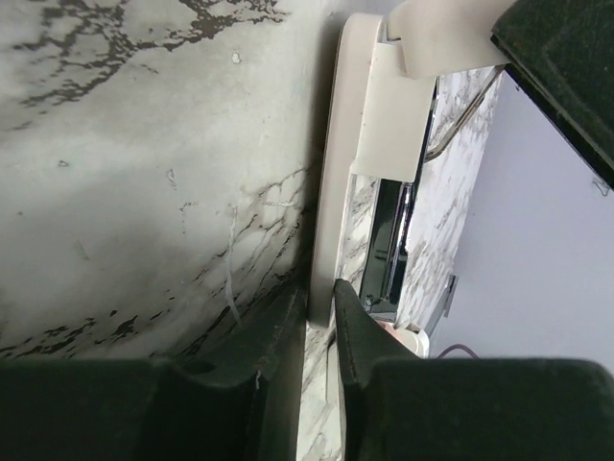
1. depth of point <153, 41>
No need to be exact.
7 cm.
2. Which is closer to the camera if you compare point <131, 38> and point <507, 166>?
Point <131, 38>.
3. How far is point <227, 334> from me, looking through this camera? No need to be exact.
12 cm.
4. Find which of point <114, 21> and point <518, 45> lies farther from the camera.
Point <518, 45>.
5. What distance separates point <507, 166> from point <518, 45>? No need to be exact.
58 cm.
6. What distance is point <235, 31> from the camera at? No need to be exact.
9 cm.
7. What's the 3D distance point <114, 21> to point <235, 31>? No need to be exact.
3 cm.
